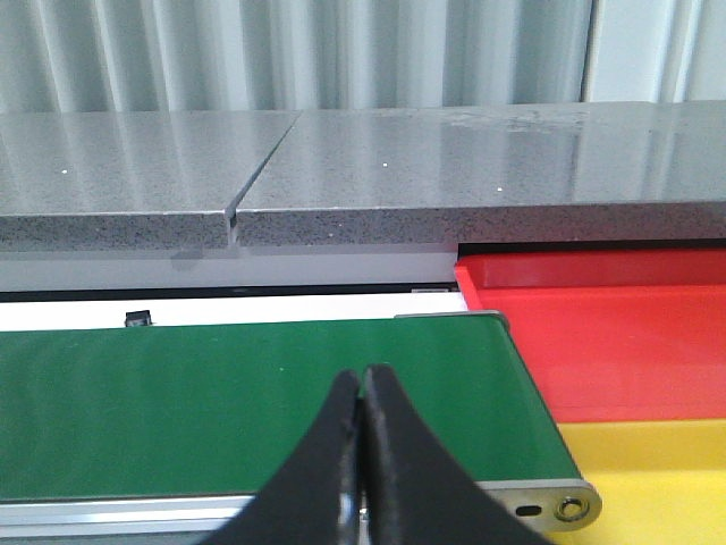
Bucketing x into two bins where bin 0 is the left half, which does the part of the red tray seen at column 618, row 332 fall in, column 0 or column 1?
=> column 1
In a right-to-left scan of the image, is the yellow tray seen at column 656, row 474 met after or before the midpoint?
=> before
